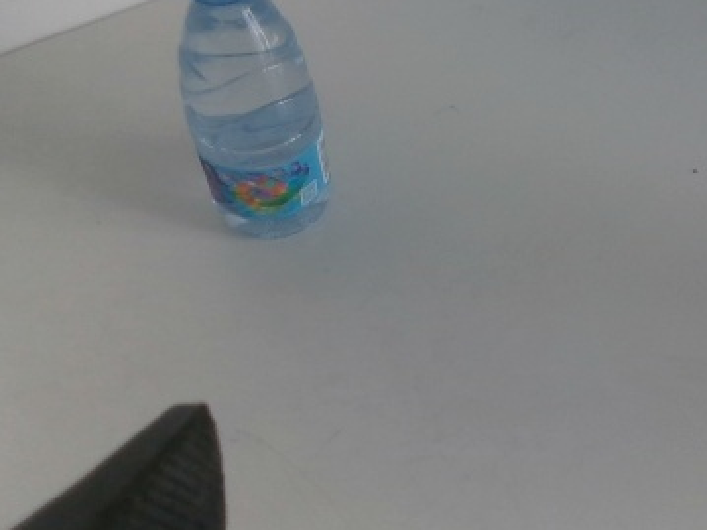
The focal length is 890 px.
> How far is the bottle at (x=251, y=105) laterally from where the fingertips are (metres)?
Should be 0.105 metres left.
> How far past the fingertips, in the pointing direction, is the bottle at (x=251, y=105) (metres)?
Approximately 0.304 metres.
